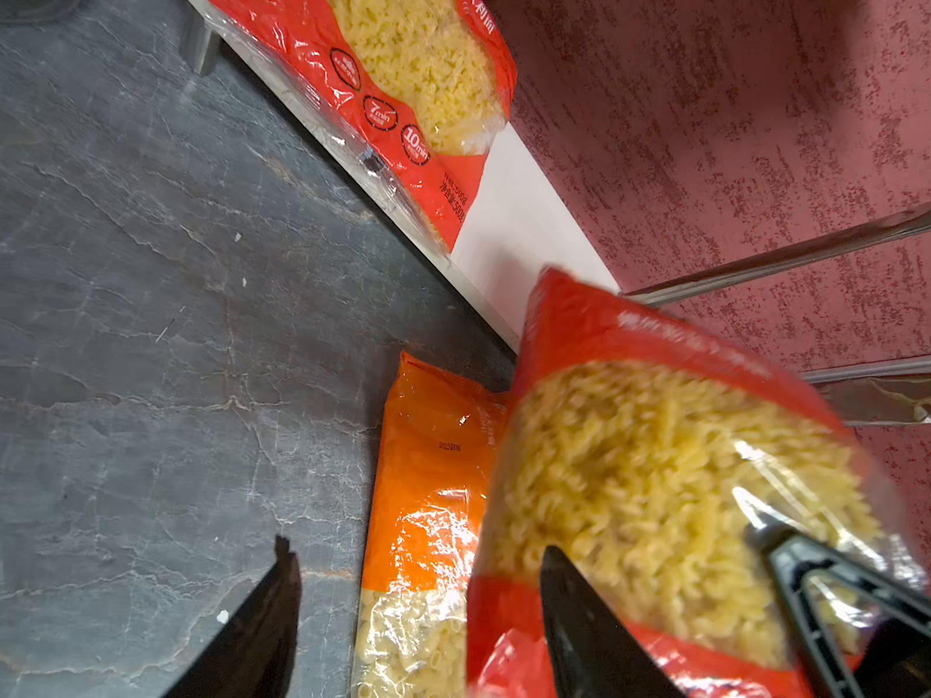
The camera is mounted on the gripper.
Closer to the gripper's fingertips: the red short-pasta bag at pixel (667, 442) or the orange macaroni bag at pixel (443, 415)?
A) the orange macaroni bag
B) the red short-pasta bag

B

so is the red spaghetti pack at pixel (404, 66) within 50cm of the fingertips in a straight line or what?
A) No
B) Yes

B

